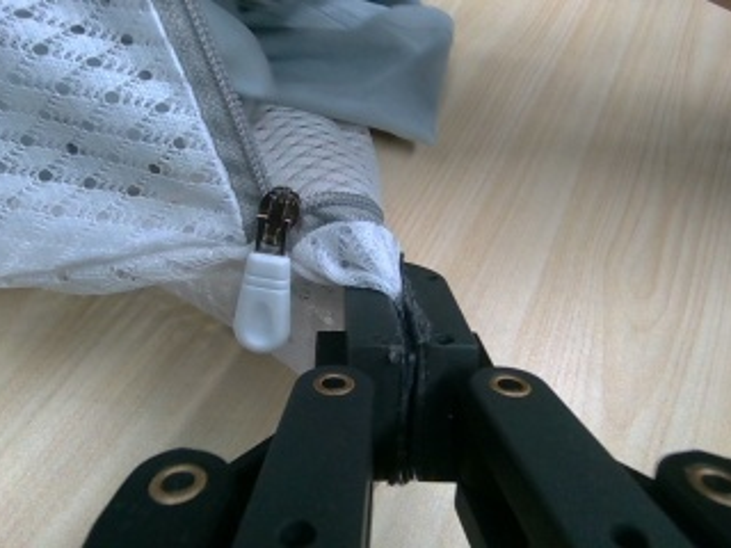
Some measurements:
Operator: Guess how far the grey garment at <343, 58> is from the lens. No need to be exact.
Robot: Looks like 20 centimetres.
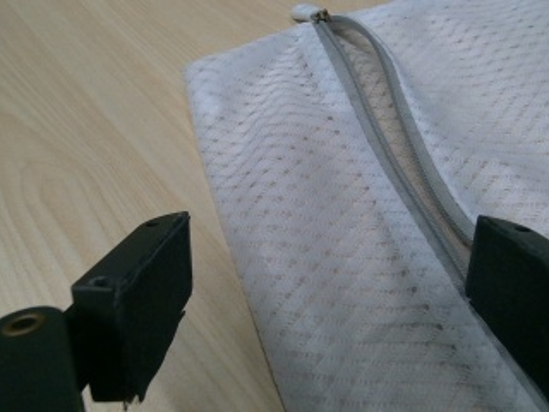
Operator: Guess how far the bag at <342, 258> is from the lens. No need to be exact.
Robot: Looks like 13 centimetres.
